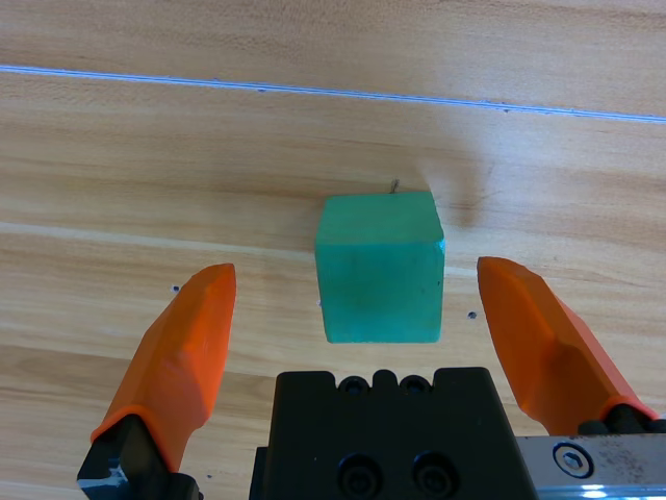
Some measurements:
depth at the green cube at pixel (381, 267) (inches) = 5
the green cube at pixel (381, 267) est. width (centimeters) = 4
